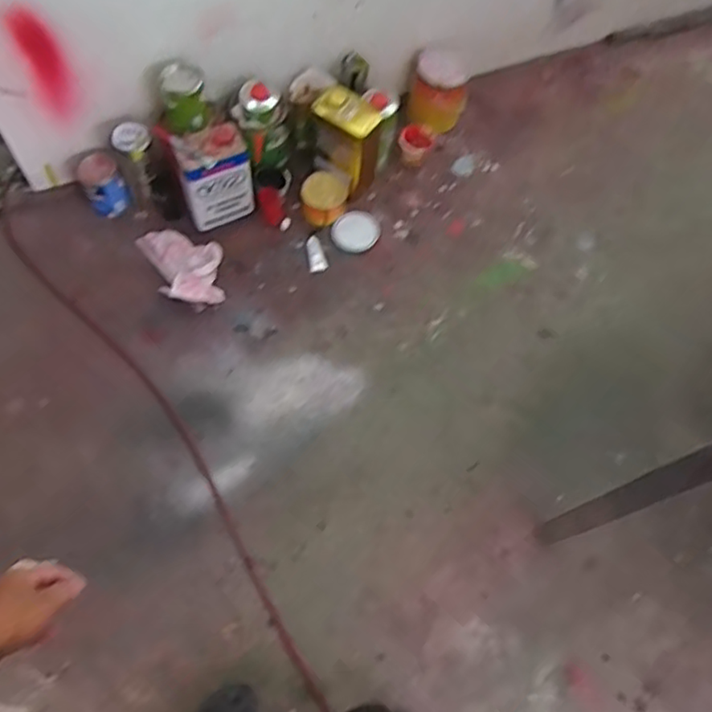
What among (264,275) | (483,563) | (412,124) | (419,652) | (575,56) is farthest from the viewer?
(575,56)

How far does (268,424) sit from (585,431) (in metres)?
0.883

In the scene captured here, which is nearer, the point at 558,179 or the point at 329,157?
the point at 329,157

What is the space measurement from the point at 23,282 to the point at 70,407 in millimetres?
433

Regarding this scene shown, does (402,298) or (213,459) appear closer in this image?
(213,459)

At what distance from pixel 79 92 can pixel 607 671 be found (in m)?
1.827

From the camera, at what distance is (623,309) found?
1730 mm

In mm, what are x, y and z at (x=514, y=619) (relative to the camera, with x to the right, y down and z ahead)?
(346, 578, 1359)

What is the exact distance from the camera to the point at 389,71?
1.898 meters

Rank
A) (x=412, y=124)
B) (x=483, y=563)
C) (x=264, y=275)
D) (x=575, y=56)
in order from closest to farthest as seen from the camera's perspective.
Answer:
(x=483, y=563) → (x=264, y=275) → (x=412, y=124) → (x=575, y=56)

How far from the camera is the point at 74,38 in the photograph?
142.4cm

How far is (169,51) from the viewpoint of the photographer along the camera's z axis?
1.553 metres

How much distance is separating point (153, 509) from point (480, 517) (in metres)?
0.754

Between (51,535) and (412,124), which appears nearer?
(51,535)

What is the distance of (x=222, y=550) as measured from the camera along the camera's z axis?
4.426ft

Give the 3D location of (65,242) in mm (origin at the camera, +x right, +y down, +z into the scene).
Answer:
(-795, -310, 1677)

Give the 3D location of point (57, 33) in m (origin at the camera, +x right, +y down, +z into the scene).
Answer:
(-0.668, -0.720, 1.392)

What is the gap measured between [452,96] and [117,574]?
1573 millimetres

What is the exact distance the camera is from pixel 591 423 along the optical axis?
175.4 centimetres

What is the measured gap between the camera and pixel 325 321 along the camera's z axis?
163.4 cm

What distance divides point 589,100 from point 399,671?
180.6cm

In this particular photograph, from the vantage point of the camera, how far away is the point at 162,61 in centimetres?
150.4

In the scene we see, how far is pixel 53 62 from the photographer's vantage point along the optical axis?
1.461 m
